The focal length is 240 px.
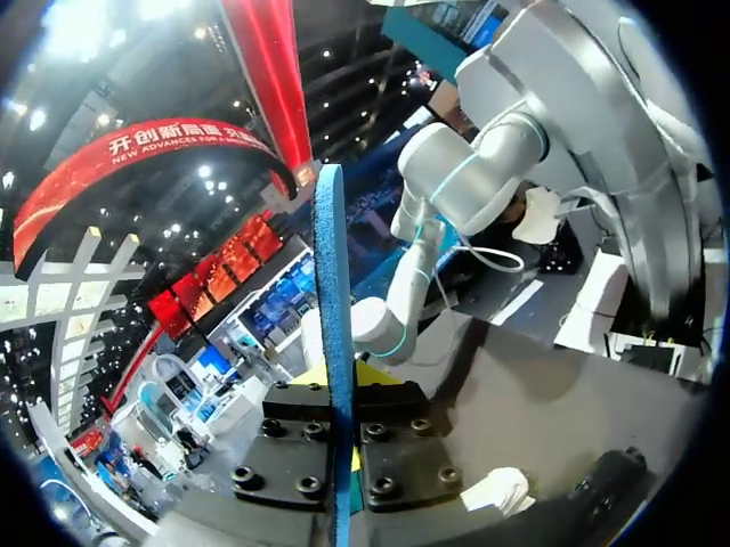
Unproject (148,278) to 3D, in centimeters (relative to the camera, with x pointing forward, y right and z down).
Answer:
(507.8, -602.8, 17.5)

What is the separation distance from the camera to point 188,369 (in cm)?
480.3

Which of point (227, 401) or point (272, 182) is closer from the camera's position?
point (227, 401)

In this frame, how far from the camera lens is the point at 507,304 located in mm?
1858

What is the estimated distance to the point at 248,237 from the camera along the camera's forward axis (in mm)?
6429

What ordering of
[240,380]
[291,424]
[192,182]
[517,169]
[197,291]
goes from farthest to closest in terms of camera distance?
[197,291] → [240,380] → [192,182] → [517,169] → [291,424]

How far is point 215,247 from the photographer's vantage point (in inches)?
245.93

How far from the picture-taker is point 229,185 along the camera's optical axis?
17.709 feet

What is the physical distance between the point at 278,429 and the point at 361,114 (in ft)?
26.819

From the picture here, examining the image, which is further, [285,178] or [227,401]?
[285,178]

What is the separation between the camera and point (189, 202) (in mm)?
4743

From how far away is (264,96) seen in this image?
3.578 m

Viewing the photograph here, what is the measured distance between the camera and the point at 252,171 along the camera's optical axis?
5.597 meters

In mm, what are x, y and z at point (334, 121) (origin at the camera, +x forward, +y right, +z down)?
(6204, -657, -4531)

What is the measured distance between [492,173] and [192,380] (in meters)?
6.833

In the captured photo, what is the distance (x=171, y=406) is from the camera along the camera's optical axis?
11.753ft

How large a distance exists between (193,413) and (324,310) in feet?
19.619

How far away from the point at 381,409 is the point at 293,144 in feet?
21.125

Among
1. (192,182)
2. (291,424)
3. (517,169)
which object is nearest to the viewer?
(291,424)

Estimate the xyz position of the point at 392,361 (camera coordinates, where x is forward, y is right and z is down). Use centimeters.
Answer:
(49.5, 7.8, 19.3)

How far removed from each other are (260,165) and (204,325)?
4834 mm

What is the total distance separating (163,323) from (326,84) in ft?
26.916

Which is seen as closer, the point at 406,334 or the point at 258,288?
the point at 406,334
